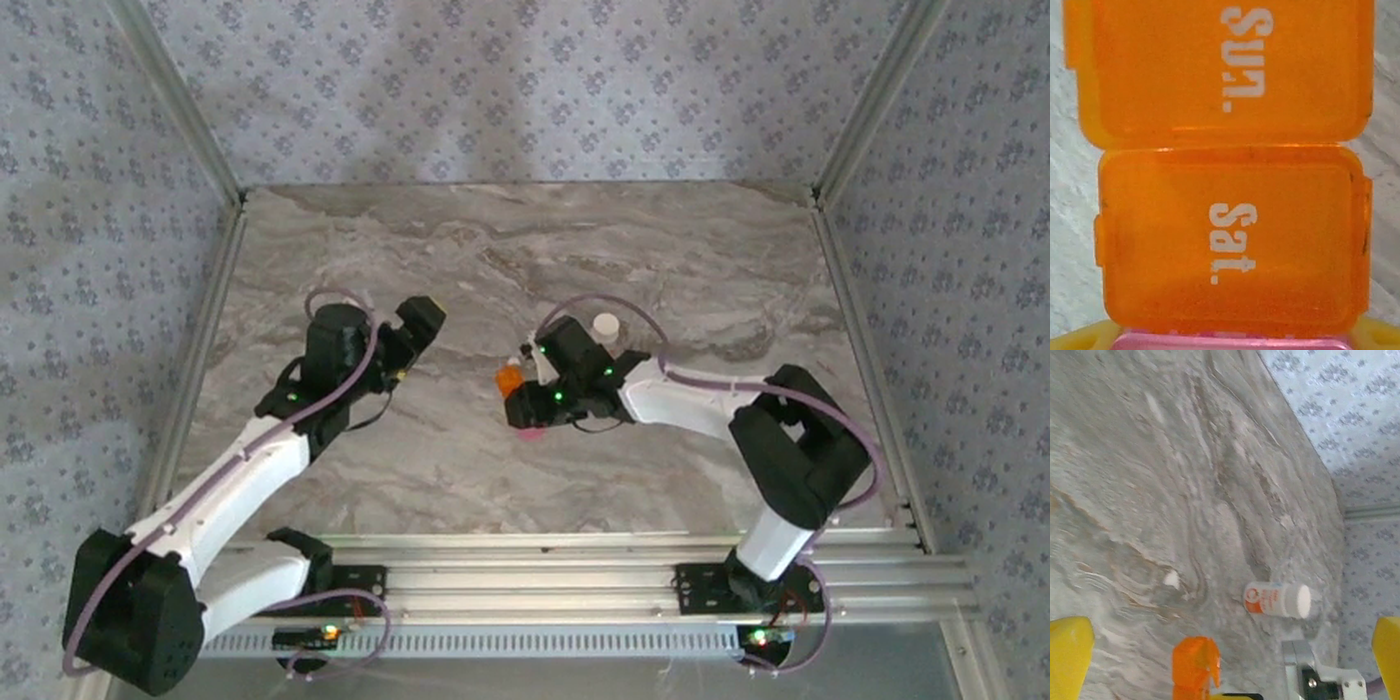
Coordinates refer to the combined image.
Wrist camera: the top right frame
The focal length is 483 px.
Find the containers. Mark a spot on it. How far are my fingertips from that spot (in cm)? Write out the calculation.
Where the fingertips would meet: pixel (1233, 344), depth ≈ 9.3 cm
Containers: pixel (1234, 248), depth ≈ 7.0 cm
Forward = object depth − fingertip depth = 7.0 − 9.3 = -2.3 cm
Right of the fingertips ≈ 0.0 cm
Down from the fingertips ≈ -2.3 cm
Total distance = √(forward² + right² + down²) = √((-2.3)² + 0.0² + (-2.3)²) = 3.3 cm
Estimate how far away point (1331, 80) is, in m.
0.066
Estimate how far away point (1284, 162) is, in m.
0.068
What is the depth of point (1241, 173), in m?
0.069
